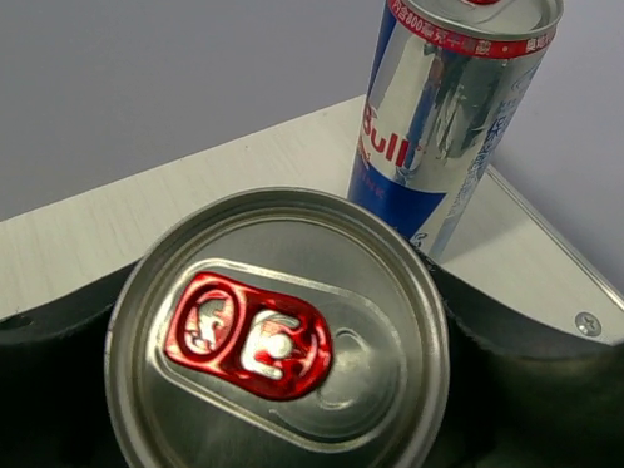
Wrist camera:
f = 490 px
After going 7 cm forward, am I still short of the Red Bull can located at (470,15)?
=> no
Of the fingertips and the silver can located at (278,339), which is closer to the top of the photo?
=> the fingertips
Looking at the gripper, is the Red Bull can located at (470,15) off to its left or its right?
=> right
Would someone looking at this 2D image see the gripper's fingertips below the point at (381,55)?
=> yes
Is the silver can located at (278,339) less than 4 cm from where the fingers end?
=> no
